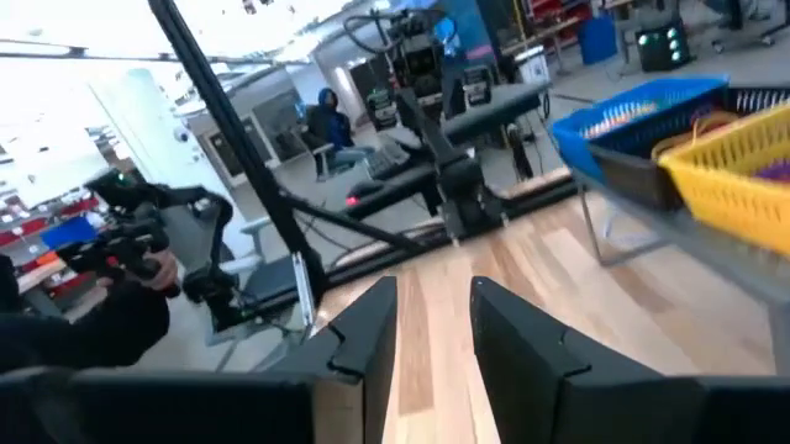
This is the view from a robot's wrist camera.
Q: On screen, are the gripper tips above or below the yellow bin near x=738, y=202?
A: below
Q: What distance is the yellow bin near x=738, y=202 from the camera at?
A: 265 millimeters
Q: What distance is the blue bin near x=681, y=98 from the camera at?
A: 414 millimeters
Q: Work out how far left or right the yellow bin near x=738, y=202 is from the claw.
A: right 218 millimeters
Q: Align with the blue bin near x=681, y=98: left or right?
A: right
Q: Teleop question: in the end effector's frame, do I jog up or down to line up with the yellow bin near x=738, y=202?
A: down
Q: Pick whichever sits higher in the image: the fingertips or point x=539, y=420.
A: the fingertips
